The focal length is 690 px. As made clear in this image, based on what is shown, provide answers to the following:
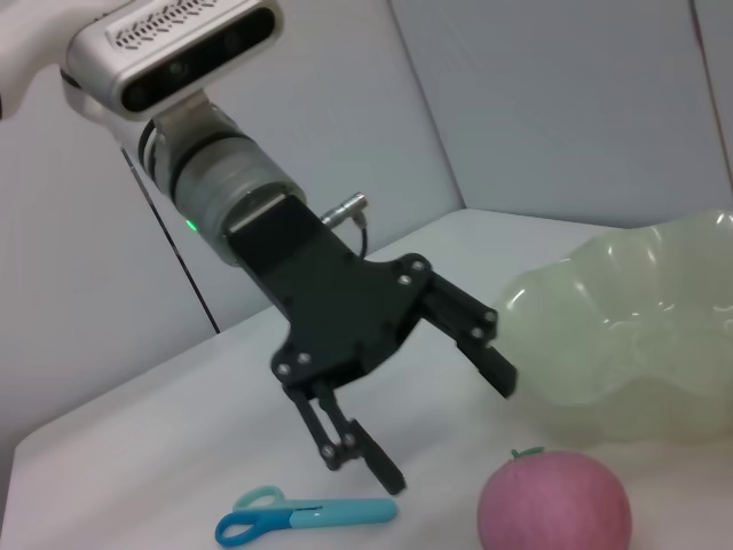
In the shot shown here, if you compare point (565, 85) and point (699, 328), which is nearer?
point (699, 328)

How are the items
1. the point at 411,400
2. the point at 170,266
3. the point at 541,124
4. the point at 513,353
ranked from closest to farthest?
1. the point at 513,353
2. the point at 411,400
3. the point at 541,124
4. the point at 170,266

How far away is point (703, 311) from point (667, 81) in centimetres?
19.5

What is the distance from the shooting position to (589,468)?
0.284 meters

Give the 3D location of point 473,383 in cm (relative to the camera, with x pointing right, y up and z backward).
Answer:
(7.2, -7.7, -50.1)

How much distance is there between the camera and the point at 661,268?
0.482 m

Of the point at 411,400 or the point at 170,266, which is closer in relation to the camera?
the point at 411,400

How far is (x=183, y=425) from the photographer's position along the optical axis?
0.618 m

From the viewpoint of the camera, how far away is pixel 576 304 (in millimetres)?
491

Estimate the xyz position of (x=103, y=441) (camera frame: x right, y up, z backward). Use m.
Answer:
(-0.252, -0.154, -0.652)

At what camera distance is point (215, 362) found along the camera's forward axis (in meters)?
0.735

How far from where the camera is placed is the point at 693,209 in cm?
58.6

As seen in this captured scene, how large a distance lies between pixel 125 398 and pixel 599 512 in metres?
0.583

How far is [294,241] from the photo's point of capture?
0.328 meters

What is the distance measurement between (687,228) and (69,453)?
22.29 inches

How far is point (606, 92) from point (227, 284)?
475 mm

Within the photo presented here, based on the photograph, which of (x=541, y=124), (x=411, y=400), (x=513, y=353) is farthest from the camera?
(x=541, y=124)

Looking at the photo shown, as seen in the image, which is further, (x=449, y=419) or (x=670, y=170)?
(x=670, y=170)

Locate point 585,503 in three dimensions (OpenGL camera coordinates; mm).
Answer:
(81, -87, -269)

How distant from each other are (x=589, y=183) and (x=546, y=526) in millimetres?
480

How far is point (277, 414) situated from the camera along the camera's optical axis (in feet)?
1.877

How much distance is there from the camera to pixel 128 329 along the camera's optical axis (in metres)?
0.801

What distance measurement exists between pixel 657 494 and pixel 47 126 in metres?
0.678
